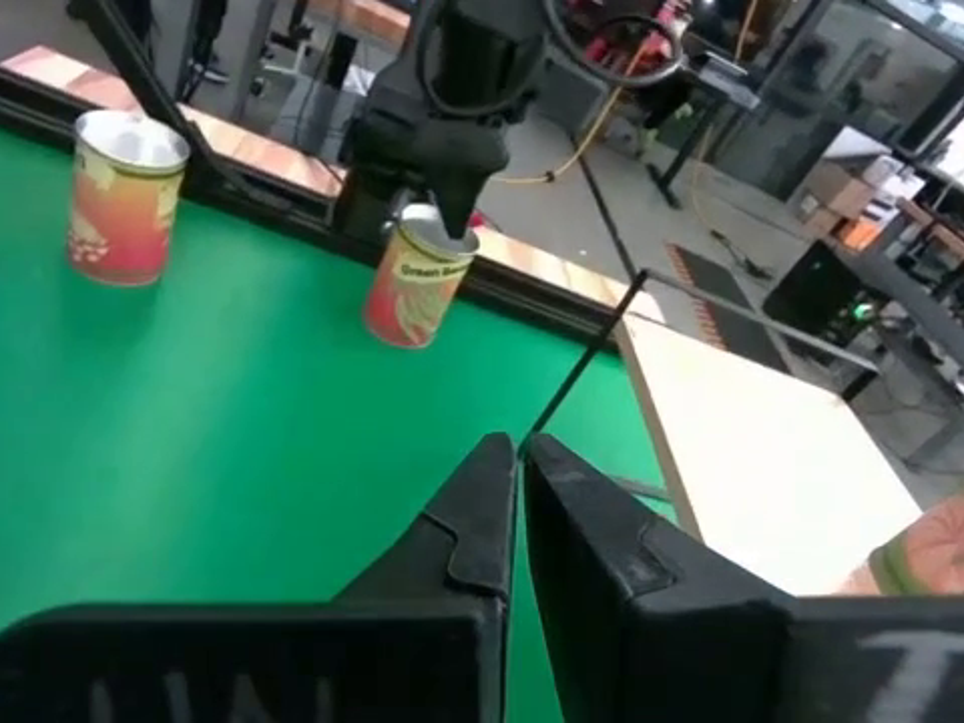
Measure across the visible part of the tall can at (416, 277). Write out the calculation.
Actual size ≈ 6.0 cm
Edge pixels: (382, 260), (452, 296)
Size in the image = sqrt((452 - 382)^2 + (296 - 260)^2) = 79 px
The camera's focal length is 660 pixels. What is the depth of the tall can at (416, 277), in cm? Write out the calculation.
Depth = focal length * actual size / size in the image = 660 * 6.0 / 79 = 50.1 cm
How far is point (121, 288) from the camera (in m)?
0.452
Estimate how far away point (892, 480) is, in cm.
41.3
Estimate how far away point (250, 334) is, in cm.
47.4
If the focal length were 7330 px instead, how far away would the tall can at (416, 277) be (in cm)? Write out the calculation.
Depth = focal length * actual size / size in the image = 7330 * 6.0 / 79 = 556.7 cm
